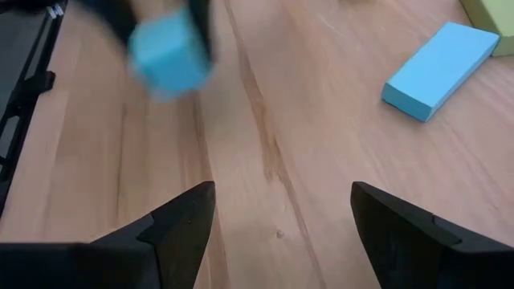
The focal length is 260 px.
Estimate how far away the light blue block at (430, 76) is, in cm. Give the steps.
Physical size: about 6.3 cm
Opposite edges: (400, 109), (475, 29)
Size in the image = sqrt((475 - 400)^2 + (109 - 29)^2) = 110 px
Distance from the camera = focal length * physical size / size in the image = 260 * 6.3 / 110 = 14.9 cm
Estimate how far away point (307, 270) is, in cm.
12.9
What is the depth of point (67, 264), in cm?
3.6
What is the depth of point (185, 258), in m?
0.075
